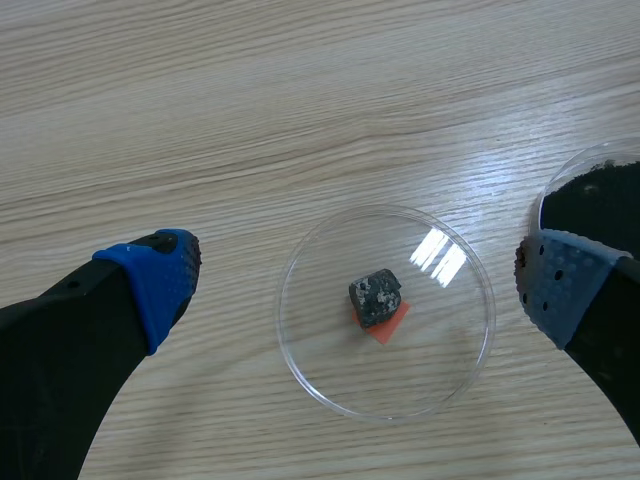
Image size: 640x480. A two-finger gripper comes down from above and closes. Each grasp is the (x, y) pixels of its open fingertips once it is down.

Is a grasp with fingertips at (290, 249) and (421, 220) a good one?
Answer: No

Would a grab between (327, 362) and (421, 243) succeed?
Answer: Yes

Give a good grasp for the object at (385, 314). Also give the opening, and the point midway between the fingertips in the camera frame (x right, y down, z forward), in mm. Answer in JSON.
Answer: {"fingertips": [[326, 297], [423, 303]], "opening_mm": 42, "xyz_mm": [22, 24, 173]}

